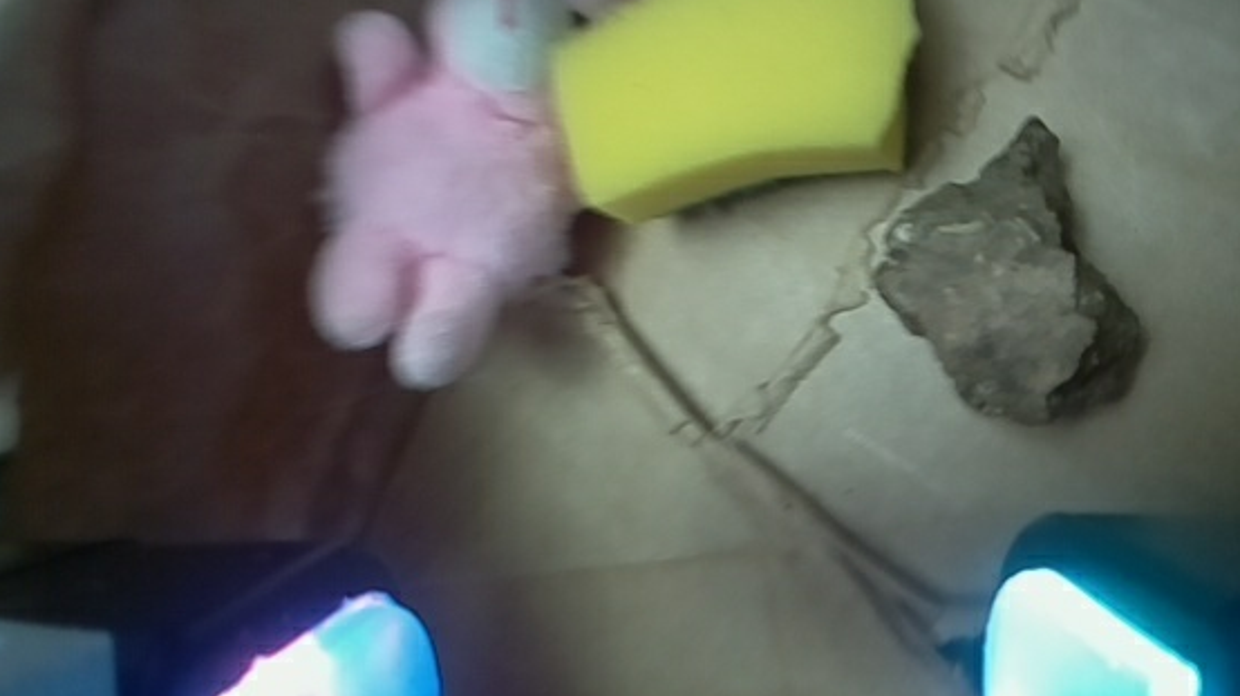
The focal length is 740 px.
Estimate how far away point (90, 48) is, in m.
0.090
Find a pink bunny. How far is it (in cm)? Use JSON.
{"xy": [453, 204], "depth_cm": 11.8}
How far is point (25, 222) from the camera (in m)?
0.085
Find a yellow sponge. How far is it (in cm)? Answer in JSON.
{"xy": [757, 66], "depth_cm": 10.2}
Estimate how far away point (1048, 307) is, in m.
0.085
